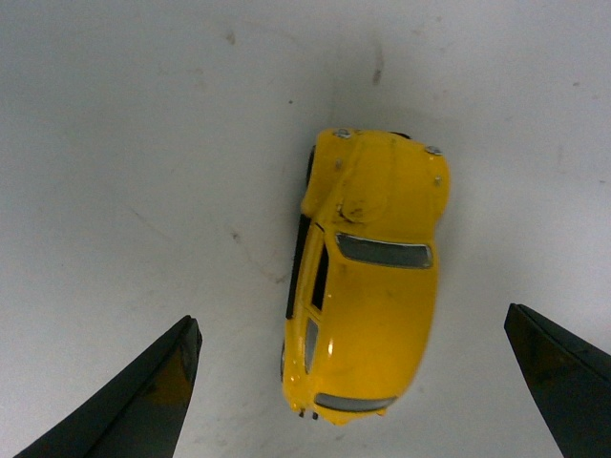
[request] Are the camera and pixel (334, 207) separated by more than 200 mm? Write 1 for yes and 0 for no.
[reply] 0
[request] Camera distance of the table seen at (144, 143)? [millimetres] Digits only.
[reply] 129
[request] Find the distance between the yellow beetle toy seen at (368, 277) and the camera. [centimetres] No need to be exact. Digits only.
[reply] 10
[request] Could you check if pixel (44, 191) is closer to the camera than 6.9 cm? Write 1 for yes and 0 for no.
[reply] 0
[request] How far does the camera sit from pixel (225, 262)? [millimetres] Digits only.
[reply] 138
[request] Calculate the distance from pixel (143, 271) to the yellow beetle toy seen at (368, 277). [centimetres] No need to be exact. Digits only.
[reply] 8
